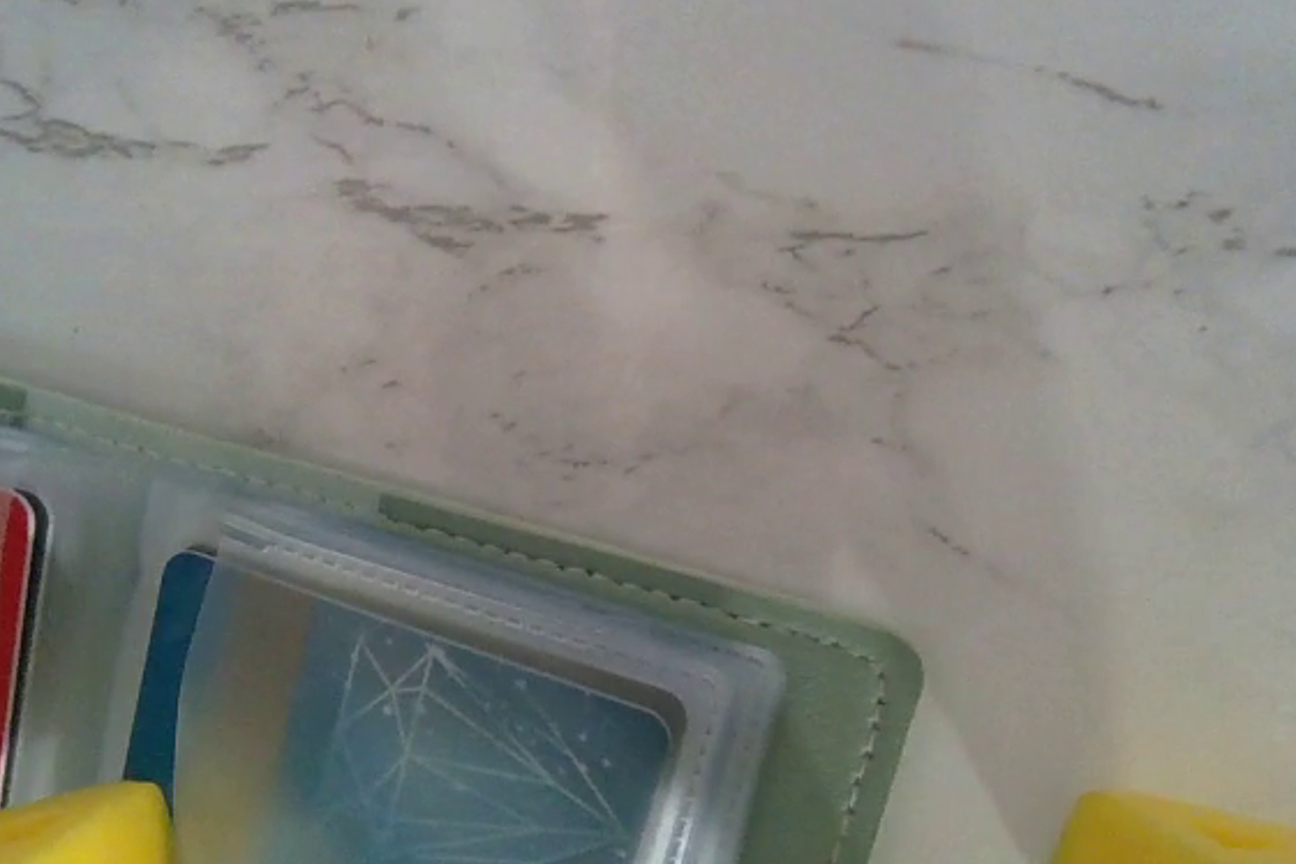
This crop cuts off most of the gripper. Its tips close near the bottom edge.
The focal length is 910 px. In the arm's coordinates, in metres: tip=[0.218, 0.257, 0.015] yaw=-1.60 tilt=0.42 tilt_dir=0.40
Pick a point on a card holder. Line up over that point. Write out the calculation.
Card holder: at (816, 761)
Where the gripper would land: (624, 836)
Gap right in the picture ≈ 0.019 m
Gap up in the picture ≈ 0.008 m
Picture right, in the arm's axes = (cos(yaw), sin(yaw)) = (cos(-1.60), sin(-1.60)) = (-0.029, -1.000)
Picture up, in the arm's axes = (-sin(yaw), cos(yaw)) = (1.000, -0.029)
Move = gap right × picture right + gap up × picture up = 0.019 × (-0.029, -1.000) + 0.008 × (1.000, -0.029) = (0.007, -0.019) m
Goal = tip + move = (0.218, 0.257) + (0.007, -0.019) = (0.225, 0.238) m
Length of the move = √(0.007² + (-0.019)²) = 0.02025 m
Lined up to begin with (within 0.02 m)? 0.02025 ≥ 0.02, so no
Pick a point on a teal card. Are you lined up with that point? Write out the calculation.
Teal card: at (435, 788)
Where the gripper would land: (624, 836)
Gap right in the picture ≈ -0.018 m
Gap up in the picture ≈ 0.006 m
Picture right, in the arm's axes = (cos(yaw), sin(yaw)) = (cos(-1.60), sin(-1.60)) = (-0.029, -1.000)
Picture up, in the arm's axes = (-sin(yaw), cos(yaw)) = (1.000, -0.029)
Move = gap right × picture right + gap up × picture up = -0.018 × (-0.029, -1.000) + 0.006 × (1.000, -0.029) = (0.007, 0.018) m
Goal = tip + move = (0.218, 0.257) + (0.007, 0.018) = (0.225, 0.275) m
Length of the move = √(0.007² + 0.018²) = 0.019 m
Lined up (within 0.02 m)? 0.019 < 0.02, so yes
